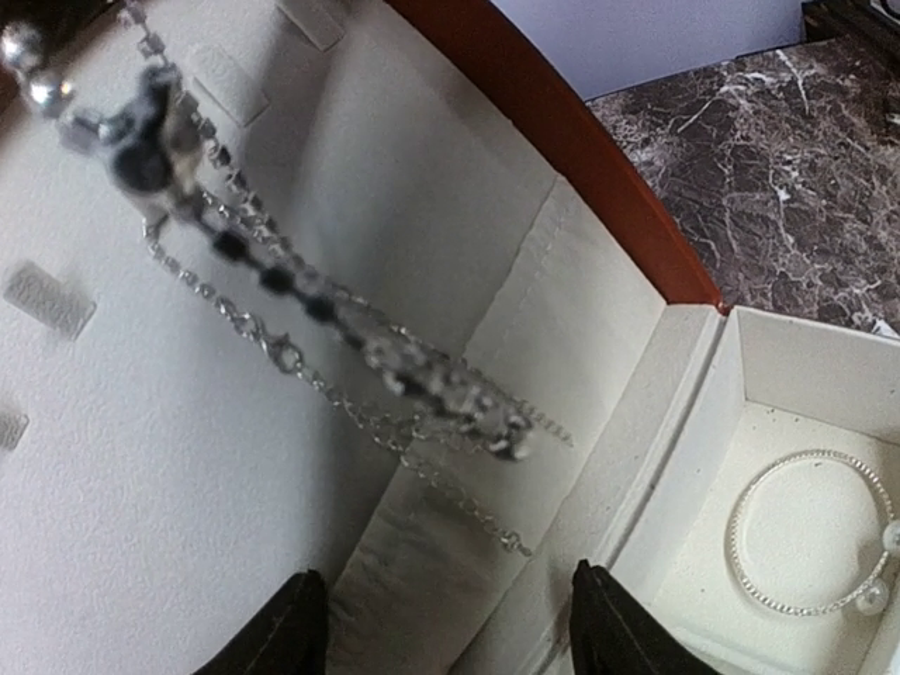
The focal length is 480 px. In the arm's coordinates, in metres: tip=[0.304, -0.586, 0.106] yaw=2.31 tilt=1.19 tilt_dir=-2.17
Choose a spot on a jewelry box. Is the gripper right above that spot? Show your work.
Jewelry box: pixel (419, 151)
Where the gripper would land: (483, 604)
Gap right in the image ~ 0.024 m (as if seen from straight overhead; perspective puts the point's pixel left of the landing spot)
Gap up in the image ~ 0.073 m
Image right, in the arm's axes = (cos(yaw), sin(yaw)) = (cos(2.31), sin(2.31)) = (-0.674, 0.739)
Image up, in the arm's axes = (-sin(yaw), cos(yaw)) = (-0.739, -0.674)
Move = gap right * image right + gap up * image up = 0.024 * (-0.674, 0.739) + 0.073 * (-0.739, -0.674) = (-0.070, -0.031) m
Target = tip + move = (0.304, -0.586) + (-0.070, -0.031) = (0.234, -0.617) m
Distance to move = sqrt((-0.070)**2 + (-0.031)**2) = 0.077 m
Lined up (within 0.02 m)? 0.077 >= 0.02, so no
